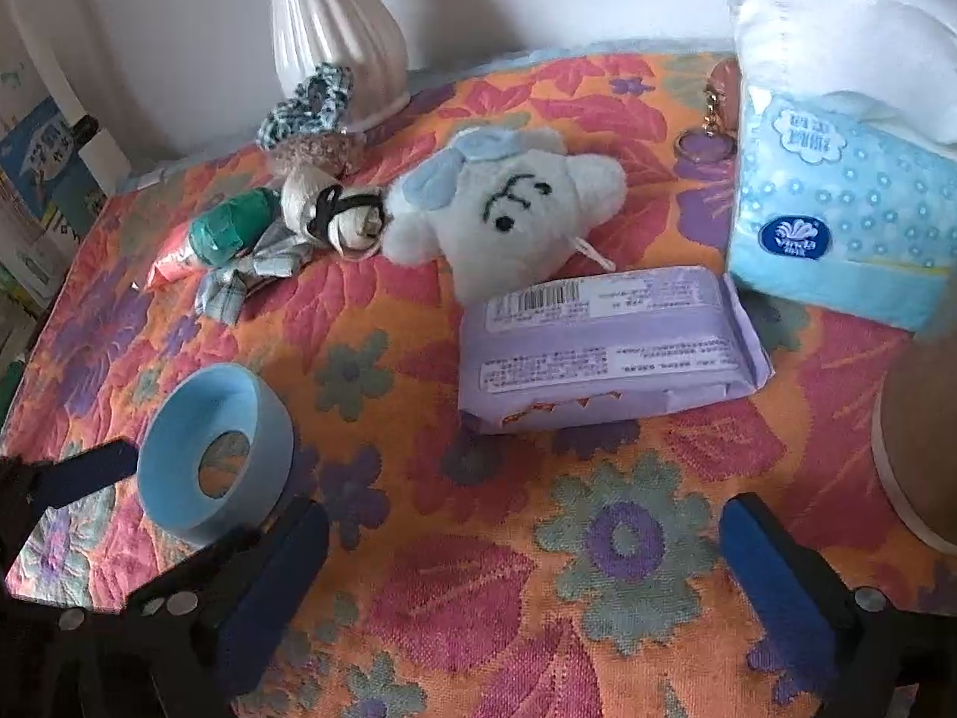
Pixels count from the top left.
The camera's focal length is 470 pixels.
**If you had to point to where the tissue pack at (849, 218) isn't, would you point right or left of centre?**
left

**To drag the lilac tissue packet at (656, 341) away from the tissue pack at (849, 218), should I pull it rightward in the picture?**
no

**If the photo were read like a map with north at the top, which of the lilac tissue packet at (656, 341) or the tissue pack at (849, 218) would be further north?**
the tissue pack

